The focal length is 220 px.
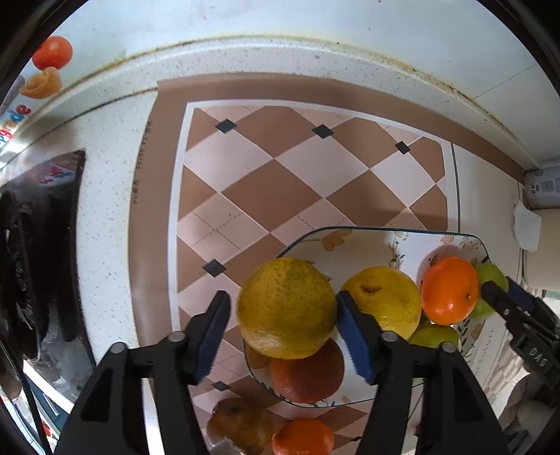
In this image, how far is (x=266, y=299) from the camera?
93mm

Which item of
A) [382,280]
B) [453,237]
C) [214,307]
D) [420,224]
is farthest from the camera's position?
[420,224]

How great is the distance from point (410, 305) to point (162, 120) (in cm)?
24.3

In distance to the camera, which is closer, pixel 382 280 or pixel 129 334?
pixel 382 280

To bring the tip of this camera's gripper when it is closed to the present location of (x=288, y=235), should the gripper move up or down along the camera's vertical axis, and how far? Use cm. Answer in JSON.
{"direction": "up", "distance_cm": 3.7}

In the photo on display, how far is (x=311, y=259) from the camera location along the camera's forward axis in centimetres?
15.0

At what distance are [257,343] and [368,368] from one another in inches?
2.11

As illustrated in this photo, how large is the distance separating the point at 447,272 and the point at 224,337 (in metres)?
0.193

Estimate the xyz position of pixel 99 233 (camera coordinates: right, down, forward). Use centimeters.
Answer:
(-17.7, -0.5, 15.3)

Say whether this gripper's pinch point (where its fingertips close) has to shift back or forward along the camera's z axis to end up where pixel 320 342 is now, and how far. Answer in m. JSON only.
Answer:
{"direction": "back", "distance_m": 0.034}

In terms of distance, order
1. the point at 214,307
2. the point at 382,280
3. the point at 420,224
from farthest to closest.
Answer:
the point at 420,224, the point at 382,280, the point at 214,307

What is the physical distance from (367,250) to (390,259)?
0.027 m

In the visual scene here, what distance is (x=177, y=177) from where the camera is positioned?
158 mm

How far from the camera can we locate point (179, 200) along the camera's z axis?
0.159 metres

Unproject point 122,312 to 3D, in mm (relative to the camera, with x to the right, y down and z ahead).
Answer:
(-154, 72, 156)

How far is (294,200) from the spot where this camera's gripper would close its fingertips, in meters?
0.074

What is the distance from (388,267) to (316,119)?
0.135 meters

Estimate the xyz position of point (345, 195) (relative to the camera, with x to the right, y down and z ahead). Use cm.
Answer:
(5.2, -3.5, 16.8)

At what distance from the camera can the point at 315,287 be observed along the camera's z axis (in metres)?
0.098

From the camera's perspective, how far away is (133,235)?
0.512 feet

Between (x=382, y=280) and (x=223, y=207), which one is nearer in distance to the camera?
(x=382, y=280)

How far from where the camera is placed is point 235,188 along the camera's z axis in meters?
0.162

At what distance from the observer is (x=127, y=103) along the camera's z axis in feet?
0.496

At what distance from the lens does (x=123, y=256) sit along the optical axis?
156 millimetres

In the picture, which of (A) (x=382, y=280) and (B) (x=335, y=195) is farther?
(B) (x=335, y=195)

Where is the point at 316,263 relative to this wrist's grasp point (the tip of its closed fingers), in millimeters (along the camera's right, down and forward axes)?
(26, -17, 23)

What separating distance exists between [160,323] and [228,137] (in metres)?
0.173
